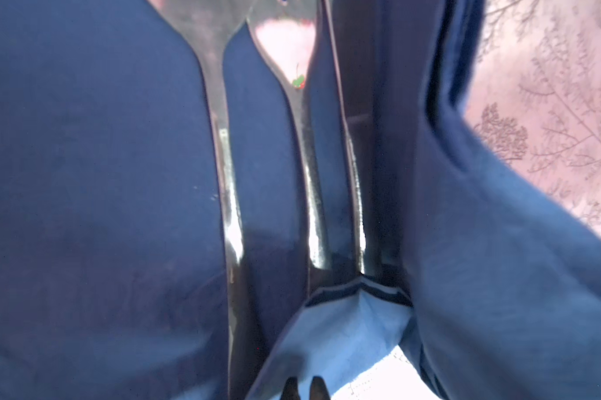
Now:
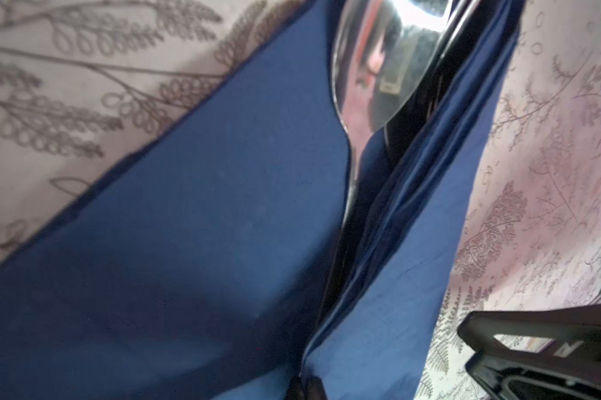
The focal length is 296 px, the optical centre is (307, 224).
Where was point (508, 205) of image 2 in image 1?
[495, 137]
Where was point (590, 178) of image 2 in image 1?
out of view
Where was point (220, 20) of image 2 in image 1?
out of view
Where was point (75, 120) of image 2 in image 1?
out of view
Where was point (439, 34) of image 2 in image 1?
out of view
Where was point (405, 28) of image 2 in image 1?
out of view
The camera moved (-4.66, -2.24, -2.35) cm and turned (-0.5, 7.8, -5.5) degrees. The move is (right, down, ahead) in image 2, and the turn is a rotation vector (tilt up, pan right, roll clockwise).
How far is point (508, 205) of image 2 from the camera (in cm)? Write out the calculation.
Match in image 1: (495, 137)
Lens distortion: small
With the camera's turn undone = (495, 137) rotated by (0.5, -7.8, 5.5) degrees = (450, 156)
Disparity in x = 450 - 508 = -58 px
Pixels from centre = 450 - 307 = 143 px
Depth = (focal length * move right - pixels from centre * move ahead) / disparity = (296 * (-4.66) - 143 * (-2.35)) / (-58) = (-1379.36 - (-336.05)) / (-58) = -1043.31 / (-58) = 18.0 cm
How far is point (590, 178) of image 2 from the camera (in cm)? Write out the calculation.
Match in image 1: out of view, so can't triangulate
Depth by eye: about 25.3 cm
